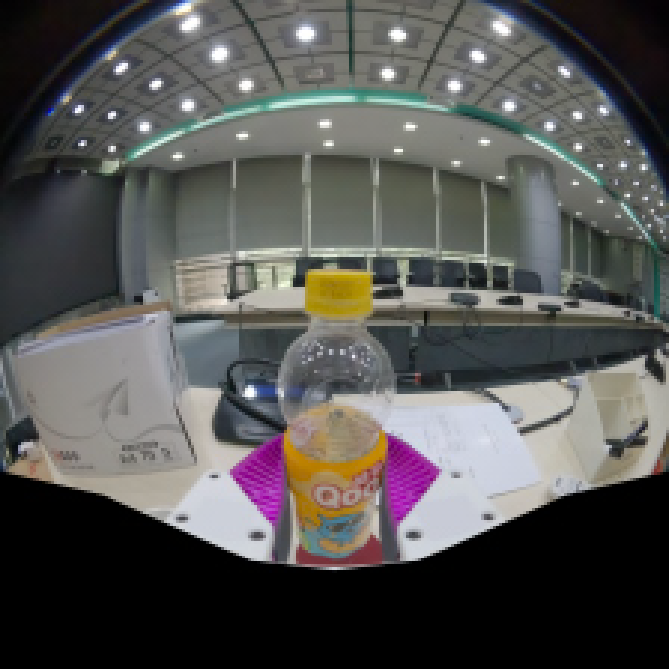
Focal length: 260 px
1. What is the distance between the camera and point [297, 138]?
Maybe 3.3 m.
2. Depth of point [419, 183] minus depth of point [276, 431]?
Point [419, 183] is farther by 4.2 m.
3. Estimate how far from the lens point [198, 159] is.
About 3.4 m.
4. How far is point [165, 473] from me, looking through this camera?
The camera is 0.3 m from point [165, 473].
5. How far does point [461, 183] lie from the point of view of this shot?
Roughly 4.7 m from the viewpoint.
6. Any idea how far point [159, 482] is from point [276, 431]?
~0.2 m
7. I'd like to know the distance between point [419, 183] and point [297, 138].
Close to 2.7 m.
